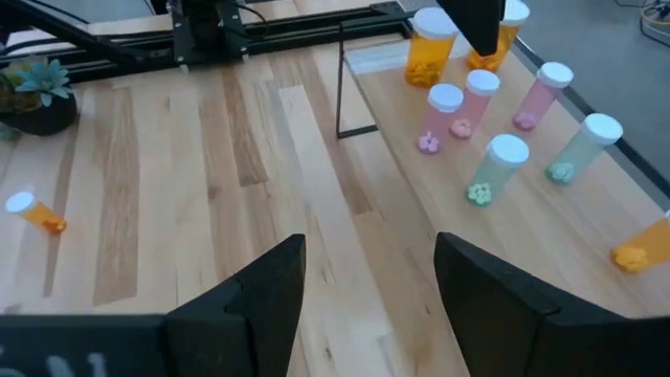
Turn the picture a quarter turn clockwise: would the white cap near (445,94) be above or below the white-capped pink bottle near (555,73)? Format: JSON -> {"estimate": "above"}
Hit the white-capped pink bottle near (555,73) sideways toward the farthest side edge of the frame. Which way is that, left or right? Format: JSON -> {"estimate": "left"}
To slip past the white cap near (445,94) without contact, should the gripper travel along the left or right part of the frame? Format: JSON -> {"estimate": "left"}
